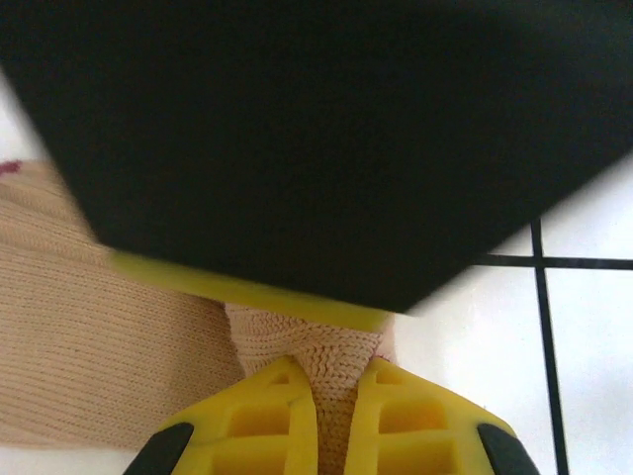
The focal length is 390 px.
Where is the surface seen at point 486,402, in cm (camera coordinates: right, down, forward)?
(5.6, 5.3, 12.7)

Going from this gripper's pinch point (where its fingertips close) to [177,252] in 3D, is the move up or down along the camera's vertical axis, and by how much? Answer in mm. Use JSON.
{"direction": "up", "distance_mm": 33}

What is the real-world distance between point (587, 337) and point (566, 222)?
42 millimetres

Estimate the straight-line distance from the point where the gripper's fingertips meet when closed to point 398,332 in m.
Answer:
0.044

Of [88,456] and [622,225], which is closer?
[88,456]

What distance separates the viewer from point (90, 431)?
0.107 metres

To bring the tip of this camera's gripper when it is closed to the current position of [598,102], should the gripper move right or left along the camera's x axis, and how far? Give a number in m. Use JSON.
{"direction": "right", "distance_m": 0.022}

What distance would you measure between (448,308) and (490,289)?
1.7 cm

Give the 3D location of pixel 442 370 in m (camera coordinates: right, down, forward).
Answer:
(0.042, 0.043, 0.128)

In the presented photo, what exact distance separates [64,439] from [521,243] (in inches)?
6.20

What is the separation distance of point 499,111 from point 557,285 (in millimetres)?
130

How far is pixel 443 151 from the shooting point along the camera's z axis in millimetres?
35

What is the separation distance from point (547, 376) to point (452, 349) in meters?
0.034

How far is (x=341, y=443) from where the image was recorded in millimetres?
62

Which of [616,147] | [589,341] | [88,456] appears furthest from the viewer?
[589,341]

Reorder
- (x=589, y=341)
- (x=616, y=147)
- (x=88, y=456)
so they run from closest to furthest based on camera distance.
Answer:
(x=616, y=147) → (x=88, y=456) → (x=589, y=341)

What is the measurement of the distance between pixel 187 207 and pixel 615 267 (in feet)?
0.527

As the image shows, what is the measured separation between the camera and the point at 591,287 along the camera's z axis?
0.139m

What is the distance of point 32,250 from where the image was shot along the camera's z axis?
11.9 centimetres

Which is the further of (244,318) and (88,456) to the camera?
(88,456)

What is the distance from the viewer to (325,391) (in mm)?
75

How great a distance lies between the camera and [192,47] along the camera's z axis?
3.0 centimetres

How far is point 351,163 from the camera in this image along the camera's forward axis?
35 millimetres

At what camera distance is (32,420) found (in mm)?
107

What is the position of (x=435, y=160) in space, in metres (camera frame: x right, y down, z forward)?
(0.011, -0.007, 0.035)

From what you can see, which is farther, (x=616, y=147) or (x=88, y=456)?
(x=88, y=456)

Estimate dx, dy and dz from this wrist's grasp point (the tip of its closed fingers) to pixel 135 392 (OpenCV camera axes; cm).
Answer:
(-5.2, 0.9, 1.6)
